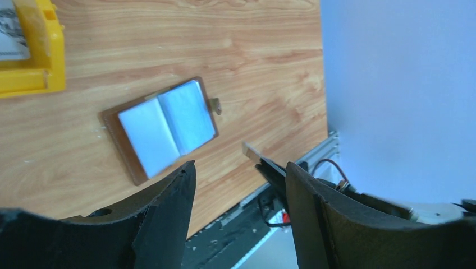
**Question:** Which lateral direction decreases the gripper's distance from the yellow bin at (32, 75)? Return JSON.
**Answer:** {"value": "left"}

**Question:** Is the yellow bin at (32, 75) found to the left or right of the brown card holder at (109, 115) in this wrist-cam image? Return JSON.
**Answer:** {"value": "left"}

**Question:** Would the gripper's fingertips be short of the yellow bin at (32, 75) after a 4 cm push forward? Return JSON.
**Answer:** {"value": true}

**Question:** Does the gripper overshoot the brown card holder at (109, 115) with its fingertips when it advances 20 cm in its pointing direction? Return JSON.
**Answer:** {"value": true}

